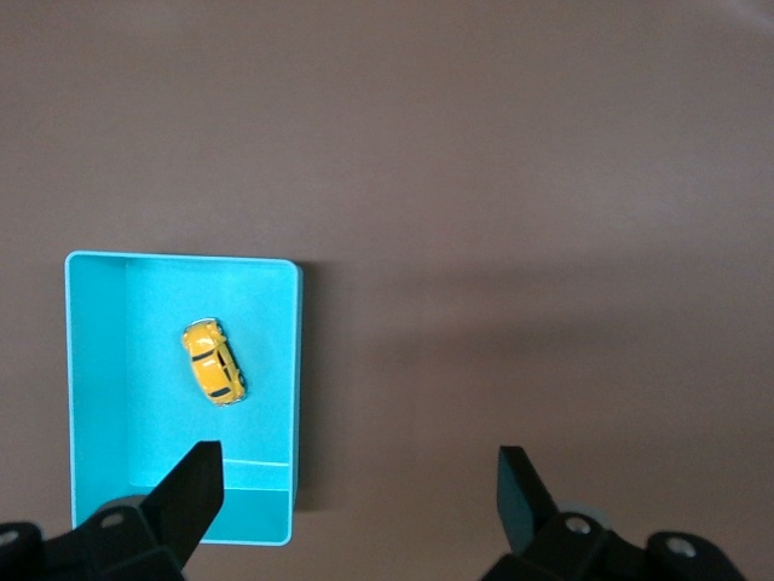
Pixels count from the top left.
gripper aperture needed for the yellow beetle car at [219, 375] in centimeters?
4.6cm
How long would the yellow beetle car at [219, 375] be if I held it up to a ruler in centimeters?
11.0cm
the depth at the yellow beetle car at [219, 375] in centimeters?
56.4cm
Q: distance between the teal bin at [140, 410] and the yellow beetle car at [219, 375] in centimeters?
13.4cm
